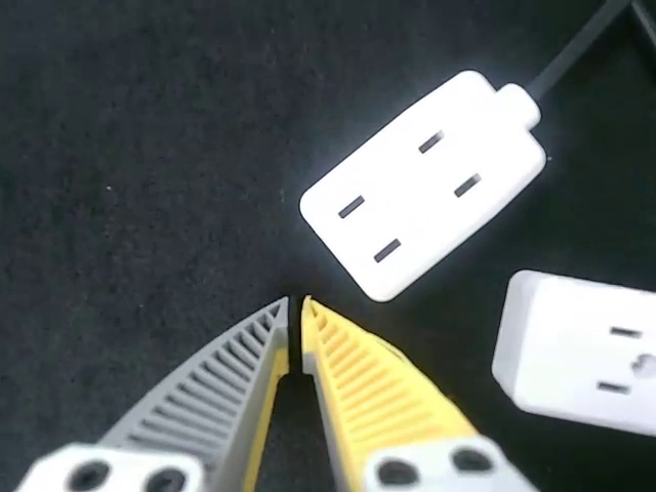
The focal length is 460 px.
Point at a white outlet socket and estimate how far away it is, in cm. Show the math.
Pixel: (425, 210)
Edge pixels: (445, 83), (527, 184)
Span in pixels = √((527 − 445)² + (184 − 83)²) = 130 px
True span ≈ 2.7 cm
Depth = focal length × true span ÷ span in pixels = 460 × 2.7 ÷ 130 = 9.6 cm
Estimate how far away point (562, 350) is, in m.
0.096
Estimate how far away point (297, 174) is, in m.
0.119
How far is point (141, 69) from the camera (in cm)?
12.0
